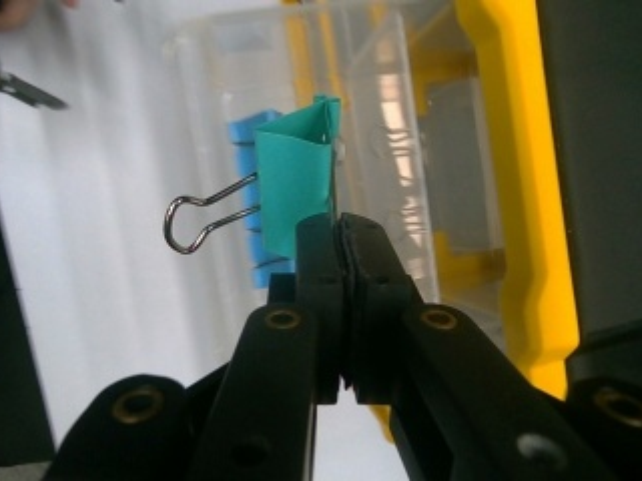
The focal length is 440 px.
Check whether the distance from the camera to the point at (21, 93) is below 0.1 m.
no

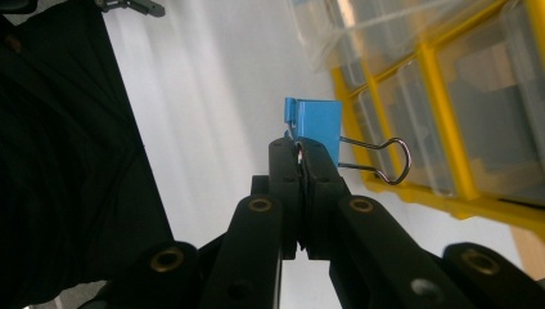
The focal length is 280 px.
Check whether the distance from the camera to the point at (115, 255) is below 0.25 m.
no

